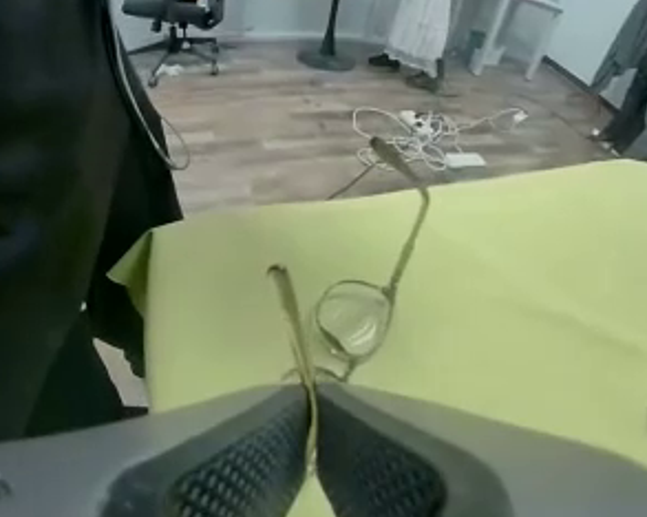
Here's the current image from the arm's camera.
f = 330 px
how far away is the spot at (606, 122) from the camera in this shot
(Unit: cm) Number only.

235.8

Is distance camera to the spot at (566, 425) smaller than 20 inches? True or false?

true

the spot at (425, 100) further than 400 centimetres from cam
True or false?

false

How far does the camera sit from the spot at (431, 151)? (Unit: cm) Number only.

163.7

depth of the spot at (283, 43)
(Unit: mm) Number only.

2141

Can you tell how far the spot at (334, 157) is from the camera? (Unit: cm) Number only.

149.7

